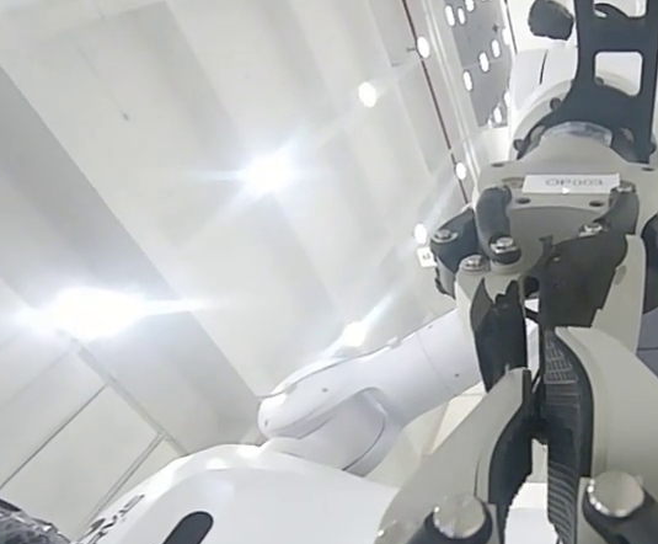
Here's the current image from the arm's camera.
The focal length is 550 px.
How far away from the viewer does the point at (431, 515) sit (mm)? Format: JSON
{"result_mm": 83}
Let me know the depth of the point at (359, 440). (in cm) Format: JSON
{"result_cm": 55.0}
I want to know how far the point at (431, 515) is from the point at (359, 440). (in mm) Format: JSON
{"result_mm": 485}
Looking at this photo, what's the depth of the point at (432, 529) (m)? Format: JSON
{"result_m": 0.080}
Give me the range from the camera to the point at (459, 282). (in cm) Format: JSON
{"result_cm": 18.4}
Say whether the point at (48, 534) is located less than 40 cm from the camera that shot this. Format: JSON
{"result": false}
